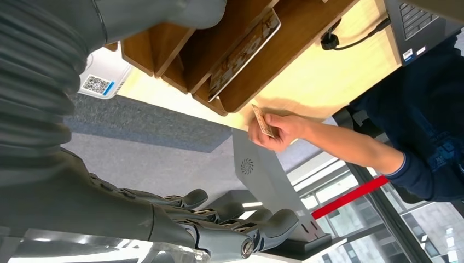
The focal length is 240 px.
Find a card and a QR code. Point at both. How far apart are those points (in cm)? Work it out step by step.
Card: pixel (266, 129), depth ≈ 41.4 cm
QR code: pixel (96, 84), depth ≈ 22.4 cm
Gap in the image plane ≈ 19.5 cm
Depth gap = 41.4 − 22.4 = 19.0 cm
Distance = √(gap in the image plane² + depth gap²) = √(19.5² + 19.0²) = 27.2 cm
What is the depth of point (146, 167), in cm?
215.3
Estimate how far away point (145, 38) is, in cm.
16.1
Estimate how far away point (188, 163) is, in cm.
230.3
